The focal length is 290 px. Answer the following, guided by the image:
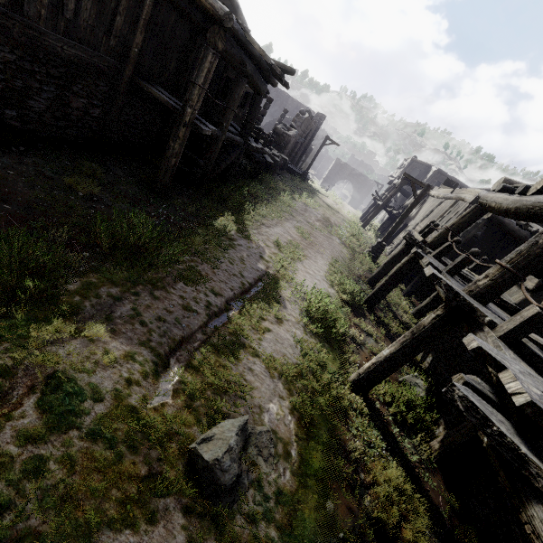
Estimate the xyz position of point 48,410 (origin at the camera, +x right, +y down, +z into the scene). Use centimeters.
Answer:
(-223, 139, 291)

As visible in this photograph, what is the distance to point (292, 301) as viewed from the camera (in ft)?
24.3

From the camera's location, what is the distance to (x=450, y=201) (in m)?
17.4

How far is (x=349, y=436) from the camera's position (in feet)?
16.4

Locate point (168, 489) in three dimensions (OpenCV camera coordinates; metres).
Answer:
(-1.03, 2.18, 2.93)

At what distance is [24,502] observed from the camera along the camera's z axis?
2.35 m

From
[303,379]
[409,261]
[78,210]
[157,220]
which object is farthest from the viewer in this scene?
[409,261]

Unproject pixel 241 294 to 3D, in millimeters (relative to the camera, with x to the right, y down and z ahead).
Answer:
(-672, 526, 6497)

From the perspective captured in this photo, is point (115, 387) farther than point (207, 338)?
No

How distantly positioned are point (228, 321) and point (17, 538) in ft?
12.0

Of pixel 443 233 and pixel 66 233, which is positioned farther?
pixel 443 233

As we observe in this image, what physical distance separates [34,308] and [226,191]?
8.41 meters

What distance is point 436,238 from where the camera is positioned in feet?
29.4

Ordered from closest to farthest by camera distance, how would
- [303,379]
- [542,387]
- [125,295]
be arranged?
[542,387] → [125,295] → [303,379]

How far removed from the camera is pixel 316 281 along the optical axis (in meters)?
9.21

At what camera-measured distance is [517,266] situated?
4585mm

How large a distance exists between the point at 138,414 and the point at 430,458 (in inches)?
219

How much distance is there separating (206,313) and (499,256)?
15.5 m

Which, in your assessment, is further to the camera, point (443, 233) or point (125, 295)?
point (443, 233)

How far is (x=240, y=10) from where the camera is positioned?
14555 millimetres

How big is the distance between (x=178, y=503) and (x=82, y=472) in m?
0.95

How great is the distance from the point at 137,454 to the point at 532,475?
349cm

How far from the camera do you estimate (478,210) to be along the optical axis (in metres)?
8.30
